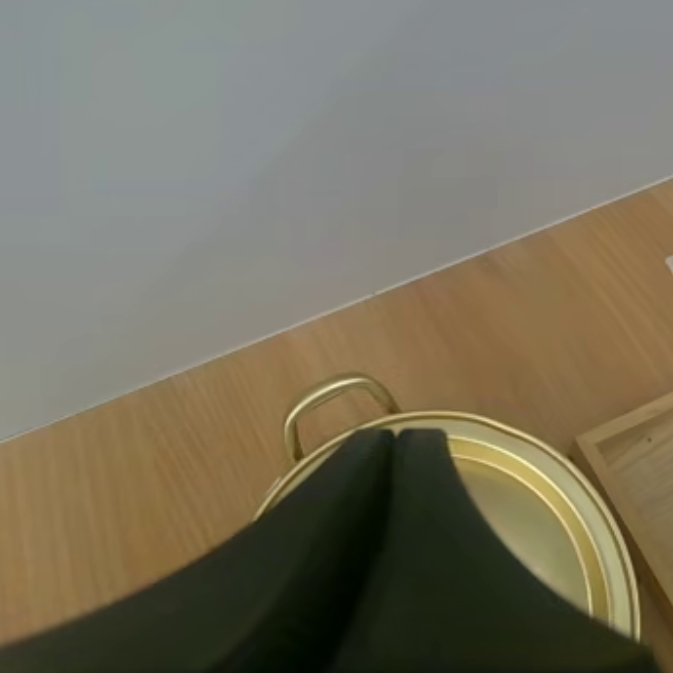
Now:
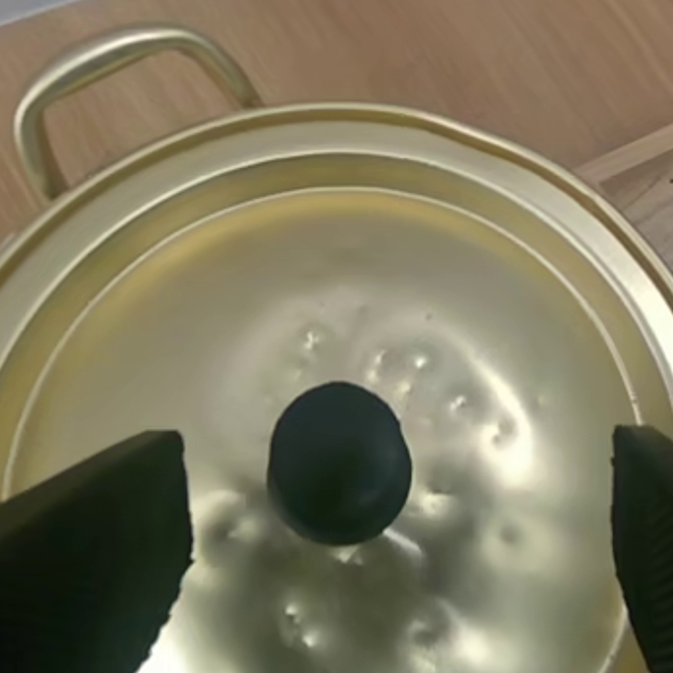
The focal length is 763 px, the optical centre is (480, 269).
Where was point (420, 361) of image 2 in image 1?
hidden
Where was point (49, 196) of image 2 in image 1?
[295, 459]
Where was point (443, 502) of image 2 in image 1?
hidden
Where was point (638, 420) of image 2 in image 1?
[586, 589]
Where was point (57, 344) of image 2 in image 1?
hidden
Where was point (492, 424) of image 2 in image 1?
hidden
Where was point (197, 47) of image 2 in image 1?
[368, 385]
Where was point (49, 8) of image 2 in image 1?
[281, 332]
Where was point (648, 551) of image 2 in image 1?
on the gripper
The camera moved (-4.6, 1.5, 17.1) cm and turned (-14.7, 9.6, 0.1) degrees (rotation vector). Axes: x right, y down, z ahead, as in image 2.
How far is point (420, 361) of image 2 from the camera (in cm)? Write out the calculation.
In image 1: hidden, so can't triangulate
Depth by eye ≈ 16.2 cm
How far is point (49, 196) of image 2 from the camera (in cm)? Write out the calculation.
In image 1: (295, 459)
Lens distortion: small
Without the rotation = (295, 459) rotated by (14.7, -9.6, -0.1) degrees = (160, 264)
Shift in x = 160 − 49 = 111 px
Pixels from centre = 160 − 480 = -320 px
Depth = (focal length × move right − pixels from centre × move ahead) ÷ shift = (763 × (-4.6) − (-320) × 17.1) ÷ 111 = (-3509.8 − (-5472)) ÷ 111 = 1962.2 ÷ 111 = 17.7 cm
